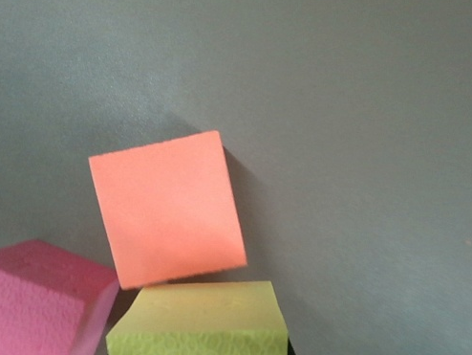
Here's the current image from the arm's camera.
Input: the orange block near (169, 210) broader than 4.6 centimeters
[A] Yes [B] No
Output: [A] Yes
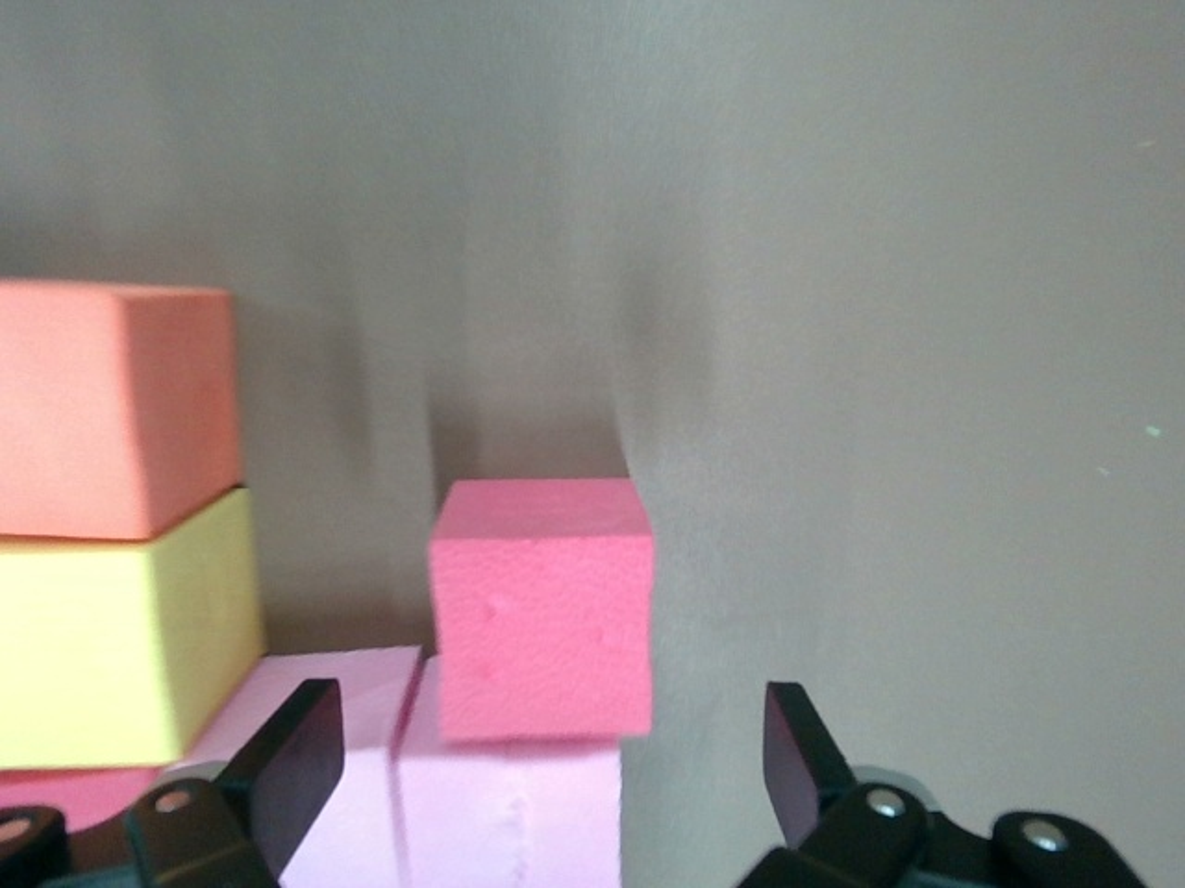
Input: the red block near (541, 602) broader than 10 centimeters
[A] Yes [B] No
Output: [B] No
